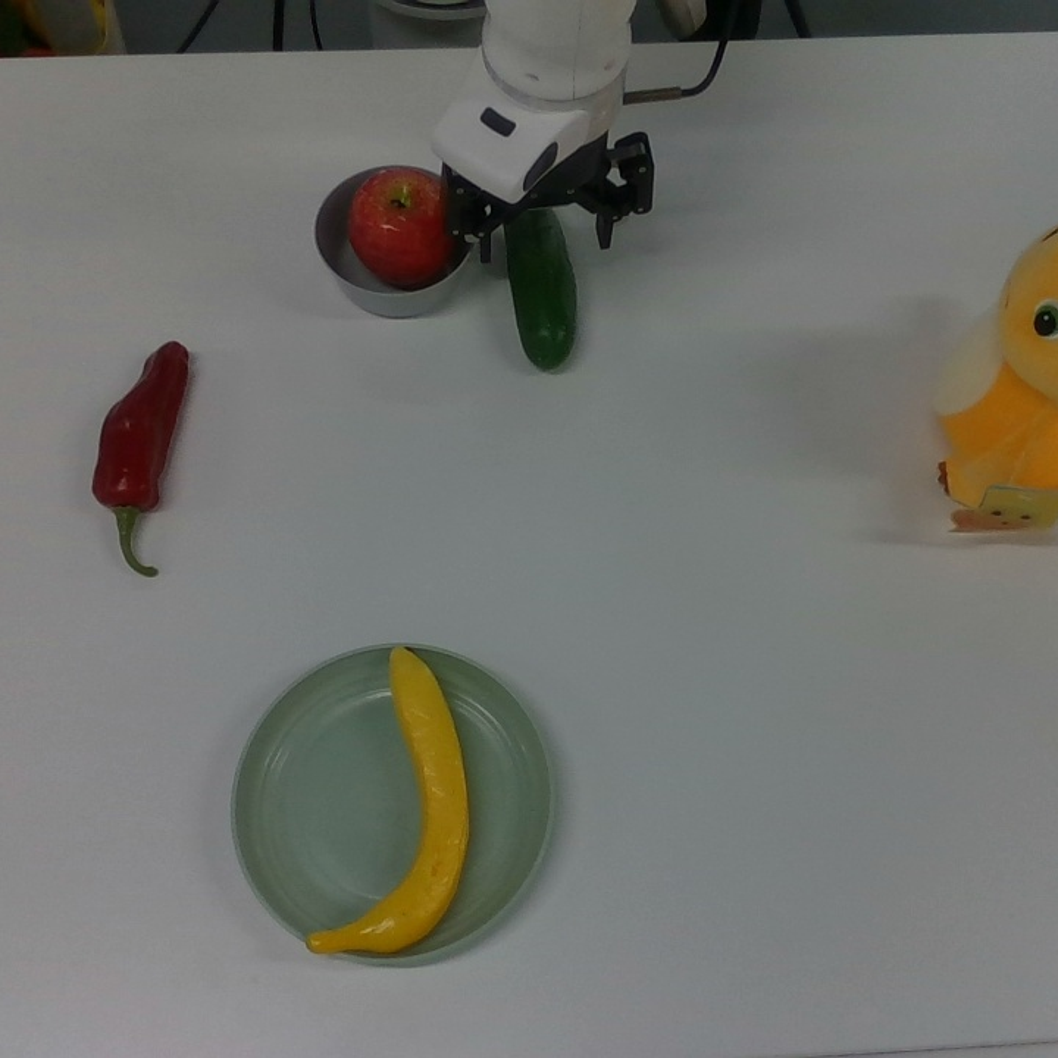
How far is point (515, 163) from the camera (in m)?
0.77
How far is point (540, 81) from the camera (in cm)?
75.0
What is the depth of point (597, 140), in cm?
82.7
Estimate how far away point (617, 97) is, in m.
0.79
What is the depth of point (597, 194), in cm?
90.9
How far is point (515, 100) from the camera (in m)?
0.77
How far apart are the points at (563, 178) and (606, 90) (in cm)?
8.4
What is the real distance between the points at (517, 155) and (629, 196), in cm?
18.4
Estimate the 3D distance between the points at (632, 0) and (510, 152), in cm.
10.8
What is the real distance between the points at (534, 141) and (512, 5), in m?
0.08
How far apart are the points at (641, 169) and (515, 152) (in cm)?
15.0
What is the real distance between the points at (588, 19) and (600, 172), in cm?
18.8
